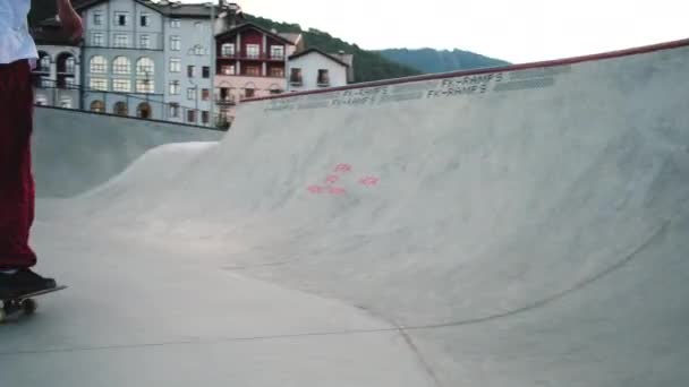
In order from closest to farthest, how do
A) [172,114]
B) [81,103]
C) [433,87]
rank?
[433,87]
[81,103]
[172,114]

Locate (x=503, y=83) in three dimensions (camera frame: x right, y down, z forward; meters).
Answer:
(2.11, -1.46, 7.25)

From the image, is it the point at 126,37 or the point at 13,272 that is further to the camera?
the point at 126,37

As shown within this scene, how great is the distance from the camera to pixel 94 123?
1595cm

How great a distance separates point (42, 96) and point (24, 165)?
44368 millimetres

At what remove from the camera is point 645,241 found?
409cm

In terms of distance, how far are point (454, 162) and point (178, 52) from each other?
58.4 meters

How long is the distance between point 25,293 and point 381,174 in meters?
5.14

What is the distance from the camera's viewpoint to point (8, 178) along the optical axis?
10.2 ft

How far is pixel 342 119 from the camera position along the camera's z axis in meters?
9.45

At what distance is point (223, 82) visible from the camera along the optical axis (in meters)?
61.2

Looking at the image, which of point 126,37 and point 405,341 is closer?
point 405,341

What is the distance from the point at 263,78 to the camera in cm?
6091

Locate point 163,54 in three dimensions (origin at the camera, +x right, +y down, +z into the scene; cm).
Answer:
(-1973, -1516, 5975)

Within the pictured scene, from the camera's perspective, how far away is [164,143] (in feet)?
59.2

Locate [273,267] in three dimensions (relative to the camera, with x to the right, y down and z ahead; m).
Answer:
(-0.74, 0.77, 5.69)

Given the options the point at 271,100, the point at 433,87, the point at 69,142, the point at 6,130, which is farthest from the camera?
the point at 69,142

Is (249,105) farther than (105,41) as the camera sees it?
No

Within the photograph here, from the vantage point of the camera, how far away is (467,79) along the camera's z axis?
7836 mm

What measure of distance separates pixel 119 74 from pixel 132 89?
2199 millimetres

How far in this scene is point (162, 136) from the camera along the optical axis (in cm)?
1803

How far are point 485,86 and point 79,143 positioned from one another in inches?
475

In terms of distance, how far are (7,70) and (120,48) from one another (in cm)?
6273
